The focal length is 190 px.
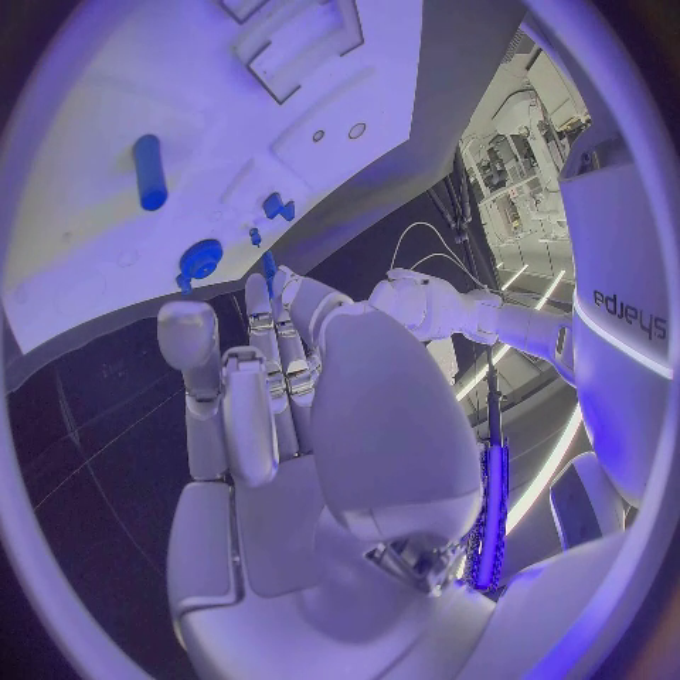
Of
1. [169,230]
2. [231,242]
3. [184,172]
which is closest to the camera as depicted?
[184,172]

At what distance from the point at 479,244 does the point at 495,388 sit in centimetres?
111.9

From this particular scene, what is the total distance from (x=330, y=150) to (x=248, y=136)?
103 mm

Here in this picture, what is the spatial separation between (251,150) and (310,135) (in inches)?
2.31

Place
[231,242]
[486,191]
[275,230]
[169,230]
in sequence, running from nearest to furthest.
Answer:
1. [169,230]
2. [231,242]
3. [275,230]
4. [486,191]

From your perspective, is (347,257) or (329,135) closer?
(329,135)

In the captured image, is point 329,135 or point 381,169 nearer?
point 329,135

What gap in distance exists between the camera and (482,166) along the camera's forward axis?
2.15m

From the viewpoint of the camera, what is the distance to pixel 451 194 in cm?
59.3

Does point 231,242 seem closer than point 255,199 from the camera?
No

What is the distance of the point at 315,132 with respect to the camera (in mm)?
142

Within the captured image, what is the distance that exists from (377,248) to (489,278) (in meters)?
1.20

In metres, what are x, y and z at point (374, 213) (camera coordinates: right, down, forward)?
(0.126, -0.308, 0.527)

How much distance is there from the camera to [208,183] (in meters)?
0.13

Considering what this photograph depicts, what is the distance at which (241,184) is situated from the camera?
15.7cm

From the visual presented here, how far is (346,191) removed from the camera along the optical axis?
311 millimetres

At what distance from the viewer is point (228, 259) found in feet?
0.93

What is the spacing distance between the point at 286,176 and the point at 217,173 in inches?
3.27

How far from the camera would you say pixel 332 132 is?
5.95 inches

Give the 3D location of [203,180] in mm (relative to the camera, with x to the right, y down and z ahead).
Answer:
(-112, -110, 121)

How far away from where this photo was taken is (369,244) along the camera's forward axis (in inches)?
28.10

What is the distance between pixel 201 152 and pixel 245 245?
0.622 ft

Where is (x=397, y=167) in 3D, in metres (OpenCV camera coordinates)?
(0.125, -0.268, 0.304)
